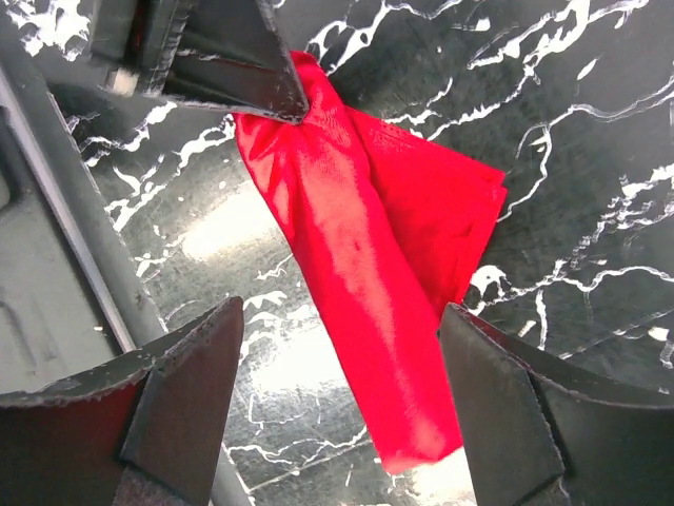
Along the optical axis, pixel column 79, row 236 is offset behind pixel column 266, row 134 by 6.2 centimeters.
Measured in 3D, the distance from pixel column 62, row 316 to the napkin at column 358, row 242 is 22.3 centimeters.
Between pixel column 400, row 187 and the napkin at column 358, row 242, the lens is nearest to the napkin at column 358, row 242.
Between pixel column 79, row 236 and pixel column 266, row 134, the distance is 16.2 centimeters.
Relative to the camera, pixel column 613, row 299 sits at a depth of 21.6 centimeters.
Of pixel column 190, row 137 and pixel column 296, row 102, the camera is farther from pixel column 190, row 137.
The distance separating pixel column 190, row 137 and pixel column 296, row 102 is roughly 9.1 centimeters.
